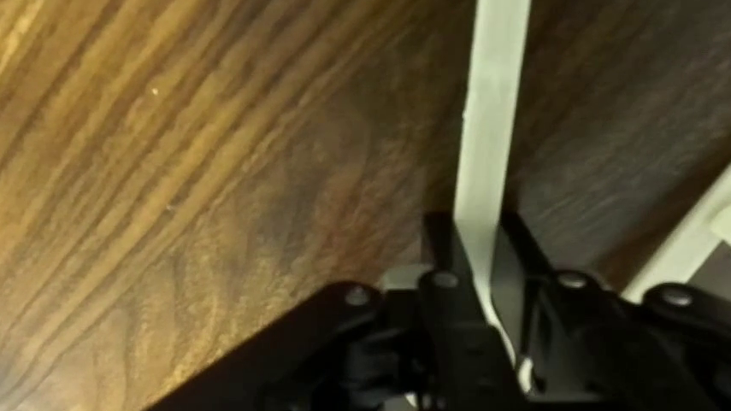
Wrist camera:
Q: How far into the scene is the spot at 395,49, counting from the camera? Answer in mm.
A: I'd say 143 millimeters.
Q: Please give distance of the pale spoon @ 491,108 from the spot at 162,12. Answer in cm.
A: Roughly 7.9 centimeters.
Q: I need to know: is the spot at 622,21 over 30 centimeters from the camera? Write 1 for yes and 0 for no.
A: 0
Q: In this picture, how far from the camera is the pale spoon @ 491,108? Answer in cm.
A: About 14.5 centimeters from the camera.
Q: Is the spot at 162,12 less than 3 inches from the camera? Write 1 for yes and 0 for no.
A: 0
